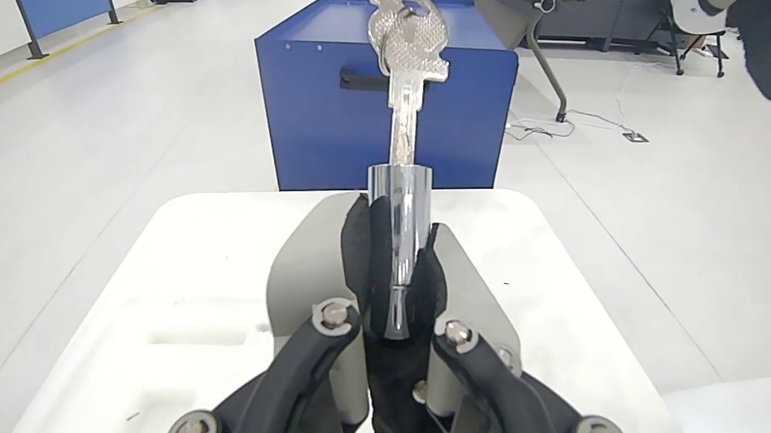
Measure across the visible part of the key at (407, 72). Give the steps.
Real size ≈ 2.2 cm
Edges: (384, 73), (447, 72)
Size in the image = √((447 − 384)² + (73 − 72)²) = 63 px
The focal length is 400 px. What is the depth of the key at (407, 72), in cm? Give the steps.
Depth = focal length × real size / size in the image = 400 × 2.2 / 63 = 14.0 cm
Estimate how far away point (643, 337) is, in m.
1.207
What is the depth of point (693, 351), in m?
1.173
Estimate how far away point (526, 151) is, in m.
2.182
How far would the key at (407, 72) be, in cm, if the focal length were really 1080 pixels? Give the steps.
Depth = focal length × real size / size in the image = 1080 × 2.2 / 63 = 37.7 cm
